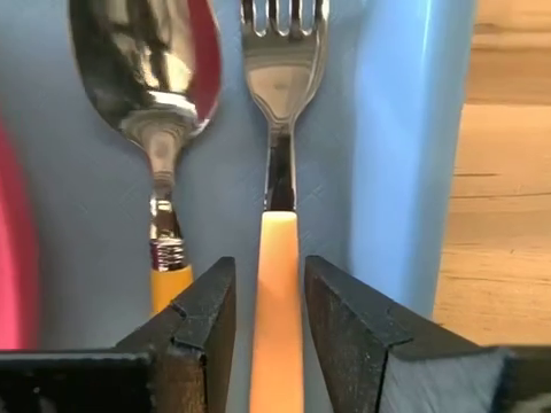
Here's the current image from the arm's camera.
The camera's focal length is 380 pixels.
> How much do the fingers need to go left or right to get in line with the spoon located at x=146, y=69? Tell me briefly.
Maybe 1.4 in to the left.
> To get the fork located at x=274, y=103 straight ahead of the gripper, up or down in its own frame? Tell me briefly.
Shift up.
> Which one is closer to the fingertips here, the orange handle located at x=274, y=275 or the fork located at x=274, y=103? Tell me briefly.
The orange handle is the closer one.
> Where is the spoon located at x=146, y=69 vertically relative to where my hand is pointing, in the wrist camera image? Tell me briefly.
The spoon located at x=146, y=69 is 2.2 in up.
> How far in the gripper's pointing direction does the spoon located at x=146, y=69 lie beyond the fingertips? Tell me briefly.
The spoon located at x=146, y=69: 0.5 in.
